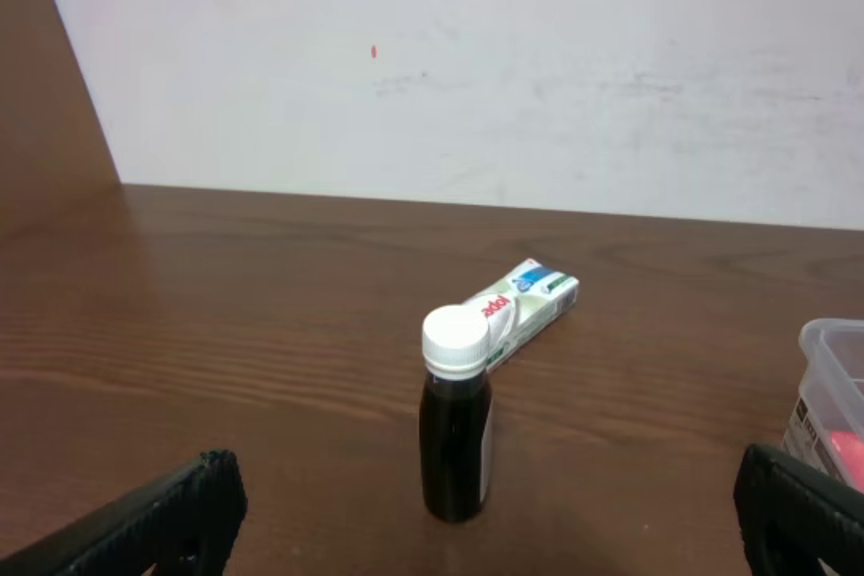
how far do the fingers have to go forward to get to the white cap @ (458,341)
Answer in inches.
4.8 in.
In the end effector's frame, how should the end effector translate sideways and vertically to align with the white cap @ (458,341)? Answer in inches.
Left 0.3 in, down 1.9 in.
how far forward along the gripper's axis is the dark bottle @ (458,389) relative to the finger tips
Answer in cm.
11.9 cm.
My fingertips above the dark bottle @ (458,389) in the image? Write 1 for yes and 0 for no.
0.
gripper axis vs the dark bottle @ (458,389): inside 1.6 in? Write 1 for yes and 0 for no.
0
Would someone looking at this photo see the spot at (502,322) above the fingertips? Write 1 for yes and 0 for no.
1.
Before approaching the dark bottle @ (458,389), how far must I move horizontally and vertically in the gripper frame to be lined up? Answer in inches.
Left 0.3 in, down 2.8 in.
